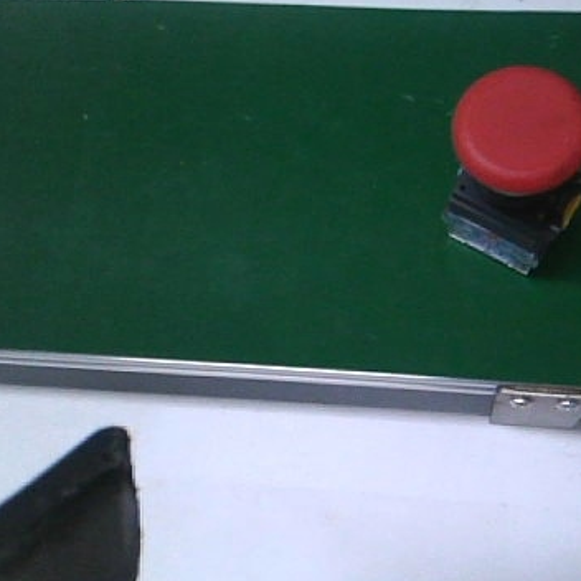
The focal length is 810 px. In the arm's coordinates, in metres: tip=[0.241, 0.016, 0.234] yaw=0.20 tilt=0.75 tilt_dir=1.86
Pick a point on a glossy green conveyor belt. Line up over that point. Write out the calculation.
Glossy green conveyor belt: pixel (154, 180)
Spot straight below the gripper: (457, 555)
Error right in the picture ≈ -0.104 m
Error up in the picture ≈ 0.131 m
Picture right, in the arm's axes = (cos(yaw), sin(yaw)) = (cos(0.20), sin(0.20)) = (0.980, 0.199)
Picture up, in the arm's axes = (-sin(yaw), cos(yaw)) = (-0.199, 0.980)
Move = error right × picture right + error up × picture up = -0.104 × (0.980, 0.199) + 0.131 × (-0.199, 0.980) = (-0.128, 0.108) m
Goal = tip + move = (0.241, 0.016) + (-0.128, 0.108) = (0.113, 0.124) m
Distance to move = √((-0.128)² + 0.108²) = 0.167 m
Lined up before moving (within 0.02 m)? 0.167 ≥ 0.02, so no
